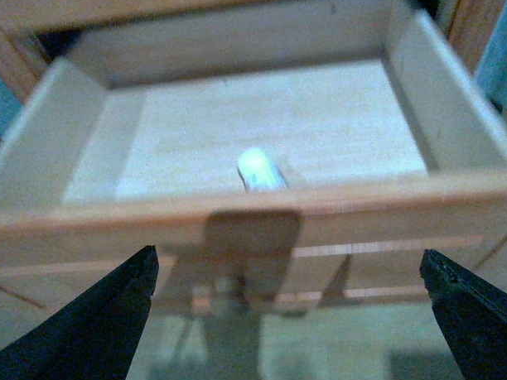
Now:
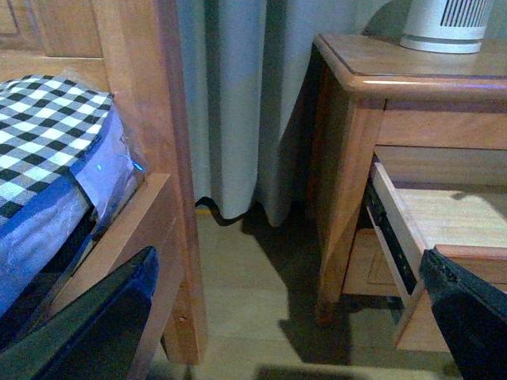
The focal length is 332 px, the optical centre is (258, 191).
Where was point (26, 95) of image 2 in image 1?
out of view
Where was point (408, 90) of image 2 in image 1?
out of view
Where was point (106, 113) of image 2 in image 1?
out of view
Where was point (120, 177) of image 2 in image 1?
out of view
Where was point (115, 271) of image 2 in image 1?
on the gripper
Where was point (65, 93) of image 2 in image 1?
out of view
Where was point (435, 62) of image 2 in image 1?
out of view
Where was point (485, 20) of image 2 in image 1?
out of view
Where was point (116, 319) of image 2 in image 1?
on the gripper
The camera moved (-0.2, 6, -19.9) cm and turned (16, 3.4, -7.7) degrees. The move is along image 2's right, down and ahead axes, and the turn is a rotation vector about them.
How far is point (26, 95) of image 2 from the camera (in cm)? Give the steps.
In image 1: out of view, so can't triangulate
Estimated depth: about 28.6 cm
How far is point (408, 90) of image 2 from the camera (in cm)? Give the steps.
In image 1: out of view, so can't triangulate
Estimated depth: about 37.5 cm
